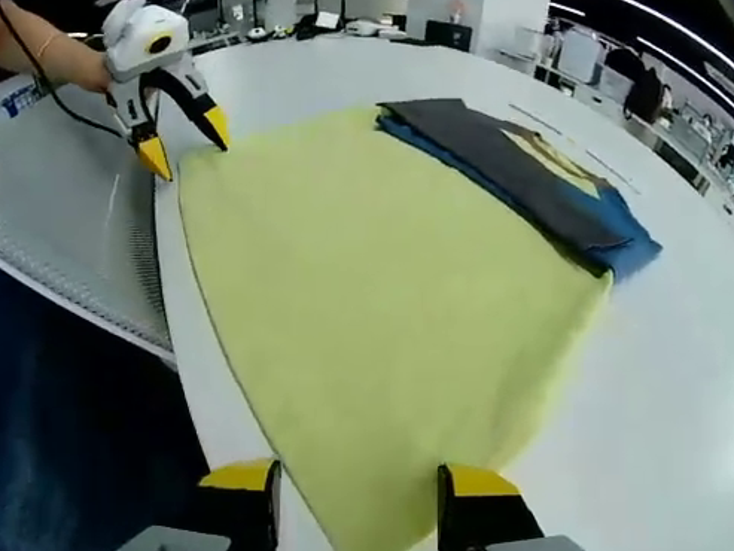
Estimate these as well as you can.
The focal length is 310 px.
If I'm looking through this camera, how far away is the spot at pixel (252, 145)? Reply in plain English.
The spot at pixel (252, 145) is at a depth of 28.9 cm.
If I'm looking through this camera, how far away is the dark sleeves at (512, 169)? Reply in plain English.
The dark sleeves at (512, 169) is at a depth of 27.8 cm.
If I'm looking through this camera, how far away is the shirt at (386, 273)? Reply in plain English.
The shirt at (386, 273) is at a depth of 17.8 cm.
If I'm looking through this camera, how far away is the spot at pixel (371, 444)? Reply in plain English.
The spot at pixel (371, 444) is at a depth of 11.5 cm.
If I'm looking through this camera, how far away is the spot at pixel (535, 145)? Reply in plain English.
The spot at pixel (535, 145) is at a depth of 34.0 cm.
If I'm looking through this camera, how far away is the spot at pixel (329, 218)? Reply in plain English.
The spot at pixel (329, 218) is at a depth of 20.9 cm.
